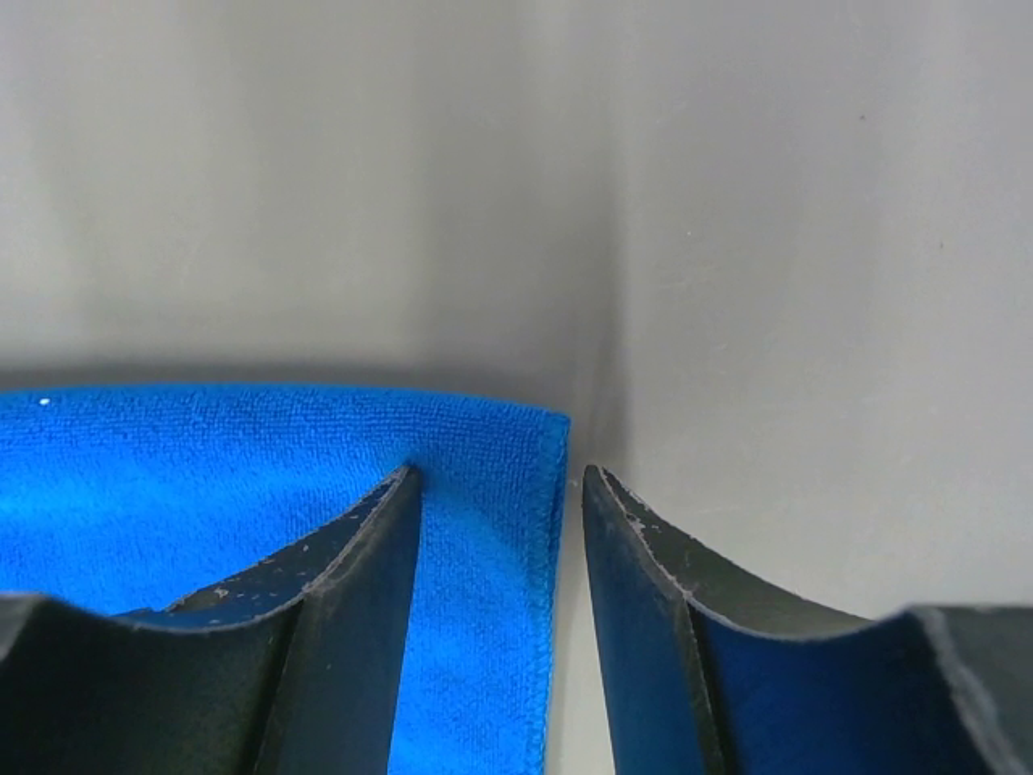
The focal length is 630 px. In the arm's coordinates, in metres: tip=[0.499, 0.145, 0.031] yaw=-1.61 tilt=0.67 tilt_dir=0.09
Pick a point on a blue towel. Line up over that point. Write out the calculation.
Blue towel: pixel (141, 493)
Spot straight below the gripper: (500, 478)
Error right in the image ≈ -0.089 m
Error up in the image ≈ -0.007 m
Image right, in the arm's axes = (cos(yaw), sin(yaw)) = (cos(-1.61), sin(-1.61)) = (-0.039, -0.999)
Image up, in the arm's axes = (-sin(yaw), cos(yaw)) = (0.999, -0.039)
Move = error right × image right + error up × image up = -0.089 × (-0.039, -0.999) + (-0.007) × (0.999, -0.039) = (-0.004, 0.089) m
Target = tip + move = (0.499, 0.145) + (-0.004, 0.089) = (0.495, 0.234) m
Distance to move = √((-0.004)² + 0.089²) = 0.089 m
Lined up before moving (within 0.02 m)? 0.089 ≥ 0.02, so no
